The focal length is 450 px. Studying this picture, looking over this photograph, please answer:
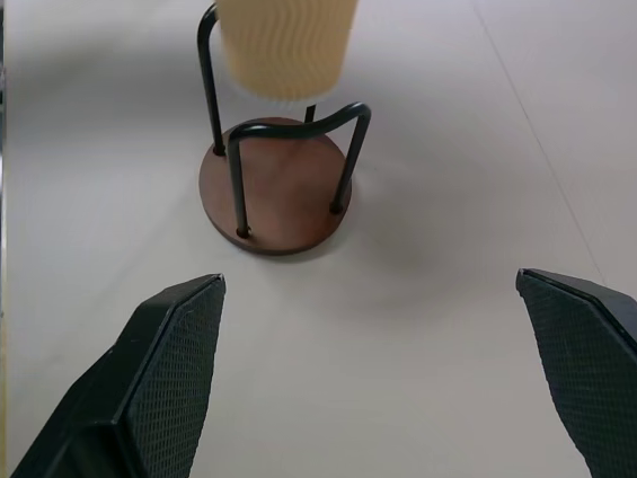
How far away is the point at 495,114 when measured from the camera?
373mm

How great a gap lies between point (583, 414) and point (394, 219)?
0.243m

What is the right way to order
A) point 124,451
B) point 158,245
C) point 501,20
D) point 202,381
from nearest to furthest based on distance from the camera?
point 124,451
point 202,381
point 158,245
point 501,20

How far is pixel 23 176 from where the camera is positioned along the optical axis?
287 millimetres

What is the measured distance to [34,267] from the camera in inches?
10.61

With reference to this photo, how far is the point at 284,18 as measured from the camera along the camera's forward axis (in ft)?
0.546

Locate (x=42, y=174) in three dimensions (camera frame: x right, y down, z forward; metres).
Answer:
(-0.180, -0.042, 0.289)

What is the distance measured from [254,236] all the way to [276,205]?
1.05 inches

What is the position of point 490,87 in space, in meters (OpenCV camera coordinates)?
(0.151, -0.133, 0.383)

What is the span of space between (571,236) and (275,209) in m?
0.231

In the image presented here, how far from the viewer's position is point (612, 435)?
0.070m

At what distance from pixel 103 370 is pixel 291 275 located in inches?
8.93

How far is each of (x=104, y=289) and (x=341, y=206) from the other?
157 mm

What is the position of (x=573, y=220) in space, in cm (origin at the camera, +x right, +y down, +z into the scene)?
(20.3, -1.5, 34.9)

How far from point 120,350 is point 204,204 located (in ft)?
0.761

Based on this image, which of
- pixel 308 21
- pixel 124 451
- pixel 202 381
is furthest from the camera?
pixel 308 21

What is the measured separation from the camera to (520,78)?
0.393 meters

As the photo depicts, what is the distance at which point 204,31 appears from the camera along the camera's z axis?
0.707ft

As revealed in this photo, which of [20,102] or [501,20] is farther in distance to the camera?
[501,20]

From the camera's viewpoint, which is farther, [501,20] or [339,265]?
[501,20]

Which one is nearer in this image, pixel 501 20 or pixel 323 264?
pixel 323 264

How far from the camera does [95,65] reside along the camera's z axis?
322mm

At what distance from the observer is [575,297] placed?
81 mm
